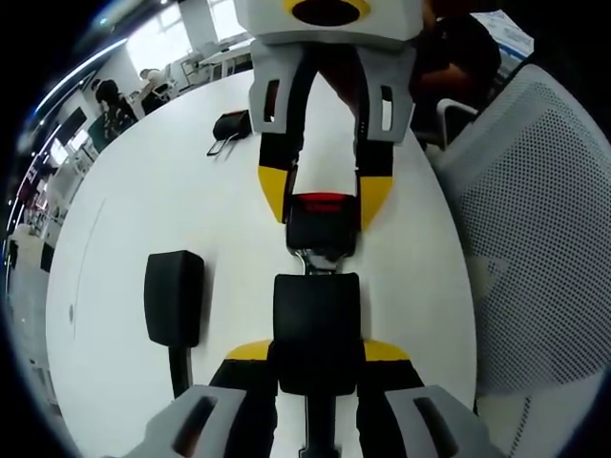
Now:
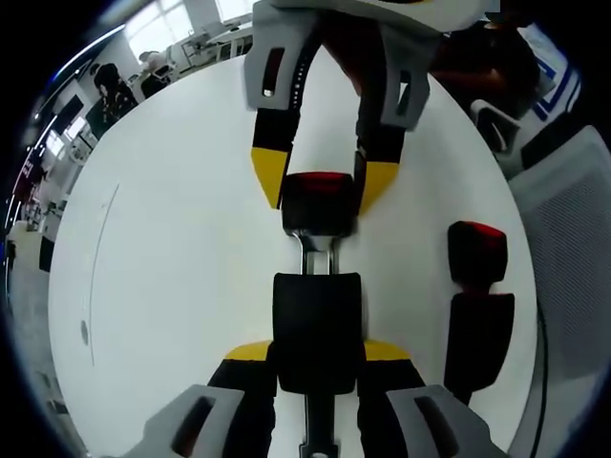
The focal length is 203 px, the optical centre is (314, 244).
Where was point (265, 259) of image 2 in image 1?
[167, 245]
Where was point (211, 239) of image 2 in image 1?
[144, 234]
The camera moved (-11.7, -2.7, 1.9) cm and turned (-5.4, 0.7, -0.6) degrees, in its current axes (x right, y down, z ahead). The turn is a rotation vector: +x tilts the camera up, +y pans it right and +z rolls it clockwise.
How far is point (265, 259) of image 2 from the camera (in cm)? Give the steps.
In image 1: (167, 245)
Lens distortion: too large to triangulate
Depth by eye ≈ 14.5 cm
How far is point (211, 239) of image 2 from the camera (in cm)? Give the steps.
In image 1: (144, 234)
Lens distortion: too large to triangulate
Depth by eye ≈ 15.3 cm
